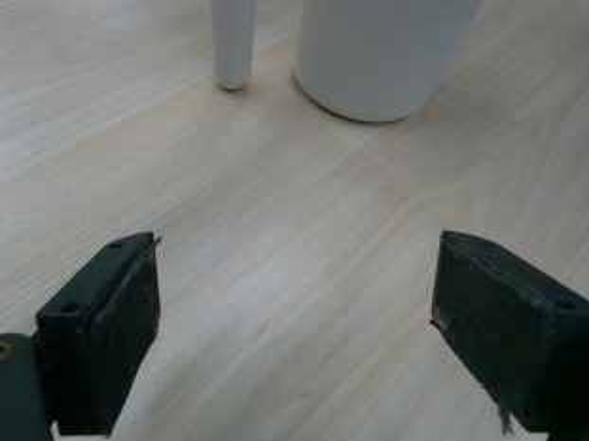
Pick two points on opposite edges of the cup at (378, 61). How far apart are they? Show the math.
Real size ≈ 6.9 cm
Endpoints: (296, 61), (451, 61)
Apparent size = 451 − 296 = 155 px
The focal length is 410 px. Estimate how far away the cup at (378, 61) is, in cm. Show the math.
Depth = focal length × real size ÷ apparent size = 410 × 6.9 ÷ 155 = 18.3 cm
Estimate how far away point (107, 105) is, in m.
0.186
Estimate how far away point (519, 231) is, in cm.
16.6
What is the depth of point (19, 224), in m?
0.146
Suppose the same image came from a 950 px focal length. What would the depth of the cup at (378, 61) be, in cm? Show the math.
Depth = focal length × real size ÷ apparent size = 950 × 6.9 ÷ 155 = 42.3 cm
